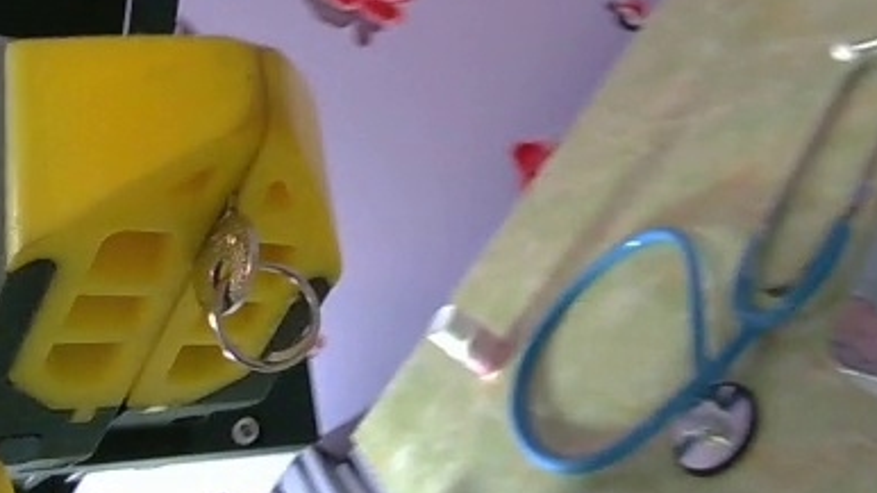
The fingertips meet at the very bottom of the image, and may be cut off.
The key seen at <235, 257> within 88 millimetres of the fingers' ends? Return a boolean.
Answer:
true
